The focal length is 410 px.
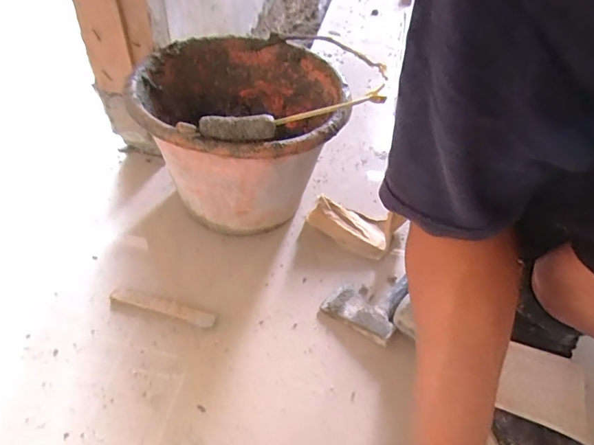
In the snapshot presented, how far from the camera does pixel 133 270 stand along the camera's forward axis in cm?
54.1

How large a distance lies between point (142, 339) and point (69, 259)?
0.576 ft

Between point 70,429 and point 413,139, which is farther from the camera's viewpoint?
point 70,429

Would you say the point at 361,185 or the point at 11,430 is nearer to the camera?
the point at 11,430

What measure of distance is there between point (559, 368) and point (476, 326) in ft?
0.674

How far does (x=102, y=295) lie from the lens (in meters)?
0.512

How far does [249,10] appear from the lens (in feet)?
3.034

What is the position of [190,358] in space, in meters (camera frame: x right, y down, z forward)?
(-0.124, 0.159, 0.469)

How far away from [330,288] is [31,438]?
0.367m

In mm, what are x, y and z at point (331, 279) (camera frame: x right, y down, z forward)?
(48, 79, 559)

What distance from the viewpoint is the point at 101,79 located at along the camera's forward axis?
1.998ft

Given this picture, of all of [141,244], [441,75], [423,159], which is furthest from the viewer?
[141,244]

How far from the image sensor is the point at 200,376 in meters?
0.455

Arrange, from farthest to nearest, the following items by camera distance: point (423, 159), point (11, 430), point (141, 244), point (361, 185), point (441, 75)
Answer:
1. point (361, 185)
2. point (141, 244)
3. point (11, 430)
4. point (423, 159)
5. point (441, 75)

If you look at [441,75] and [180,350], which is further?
[180,350]

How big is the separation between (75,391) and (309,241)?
344 mm

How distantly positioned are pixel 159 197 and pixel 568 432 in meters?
0.596

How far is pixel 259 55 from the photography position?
0.607 metres

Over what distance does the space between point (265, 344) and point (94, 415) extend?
0.637 feet

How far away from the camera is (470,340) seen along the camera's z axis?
0.290 metres

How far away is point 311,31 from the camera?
44.45 inches

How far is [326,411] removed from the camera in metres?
0.439

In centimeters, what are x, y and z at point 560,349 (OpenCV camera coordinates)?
(27.2, 13.2, 42.6)
